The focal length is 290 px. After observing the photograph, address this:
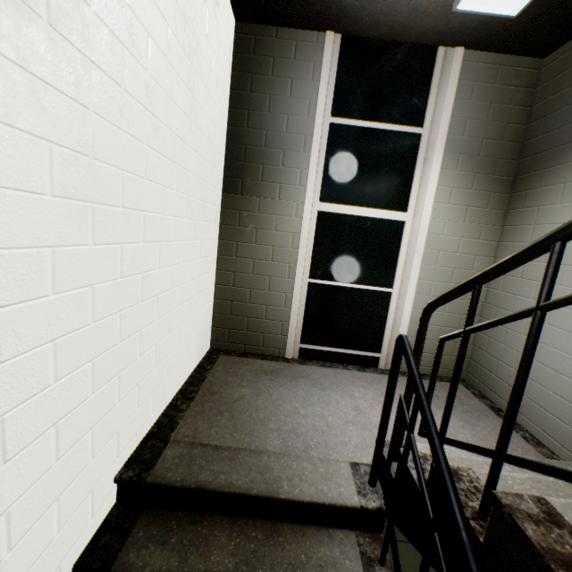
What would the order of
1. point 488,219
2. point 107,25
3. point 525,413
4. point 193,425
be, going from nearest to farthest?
point 107,25 < point 193,425 < point 525,413 < point 488,219

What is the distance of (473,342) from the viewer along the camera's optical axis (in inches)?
129

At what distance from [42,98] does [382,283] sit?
317cm

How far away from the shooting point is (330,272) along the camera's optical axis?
3352mm

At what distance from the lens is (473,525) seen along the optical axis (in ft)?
3.10

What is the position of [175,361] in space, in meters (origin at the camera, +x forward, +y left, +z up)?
(2.28, 0.88, -0.60)

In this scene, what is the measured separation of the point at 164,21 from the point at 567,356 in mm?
3462

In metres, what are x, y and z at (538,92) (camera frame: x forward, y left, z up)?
(2.78, -2.45, 1.88)

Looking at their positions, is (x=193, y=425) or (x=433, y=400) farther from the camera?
(x=433, y=400)

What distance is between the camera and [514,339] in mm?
2705

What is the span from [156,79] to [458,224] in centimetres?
298

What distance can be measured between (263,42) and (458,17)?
1.72 m

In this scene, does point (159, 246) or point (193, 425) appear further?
point (193, 425)

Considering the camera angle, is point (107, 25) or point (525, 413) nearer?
point (107, 25)

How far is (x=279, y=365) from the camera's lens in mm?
3094

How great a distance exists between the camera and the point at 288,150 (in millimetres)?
2957

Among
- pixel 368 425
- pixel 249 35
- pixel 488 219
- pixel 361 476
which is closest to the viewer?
pixel 361 476

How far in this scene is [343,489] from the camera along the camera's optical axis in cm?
165

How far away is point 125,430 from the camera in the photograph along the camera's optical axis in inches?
63.6

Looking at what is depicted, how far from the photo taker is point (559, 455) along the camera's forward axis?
2.16m

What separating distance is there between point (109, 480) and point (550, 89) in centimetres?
455

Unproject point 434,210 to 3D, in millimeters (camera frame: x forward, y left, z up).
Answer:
(3027, -1575, 799)

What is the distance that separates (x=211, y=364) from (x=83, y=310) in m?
1.93
